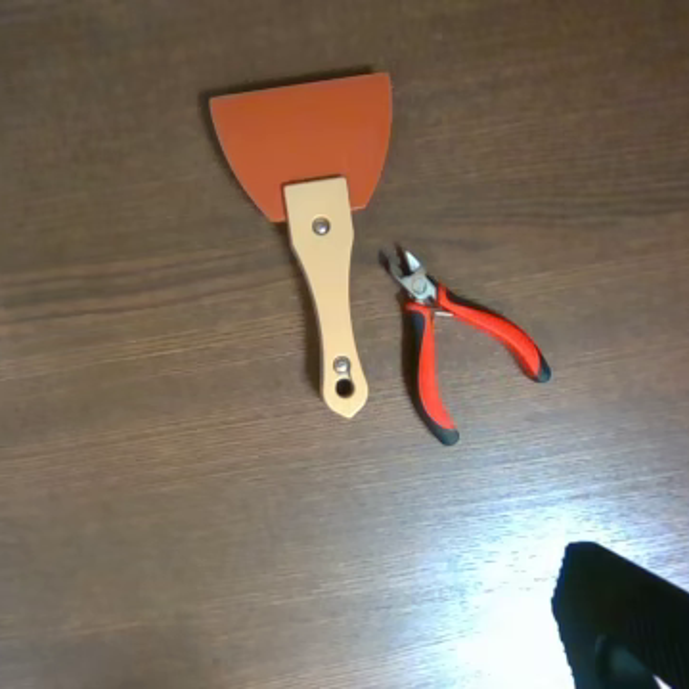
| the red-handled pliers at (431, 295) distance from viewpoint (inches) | 13.6 |
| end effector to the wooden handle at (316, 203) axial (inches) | 10.4 |
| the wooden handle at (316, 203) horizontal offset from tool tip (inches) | right by 1.3 |
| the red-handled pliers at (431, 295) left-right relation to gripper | right |
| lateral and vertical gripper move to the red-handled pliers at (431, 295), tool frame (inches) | right by 3.8 / down by 1.9 |
